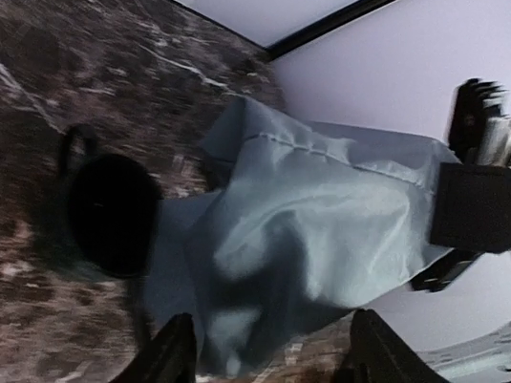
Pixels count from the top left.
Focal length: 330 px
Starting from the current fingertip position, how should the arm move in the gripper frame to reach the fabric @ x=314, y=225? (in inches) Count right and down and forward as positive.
[0.5, -0.9, 1.0]
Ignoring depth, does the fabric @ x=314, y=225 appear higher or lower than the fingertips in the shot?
higher
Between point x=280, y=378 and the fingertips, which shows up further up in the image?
the fingertips
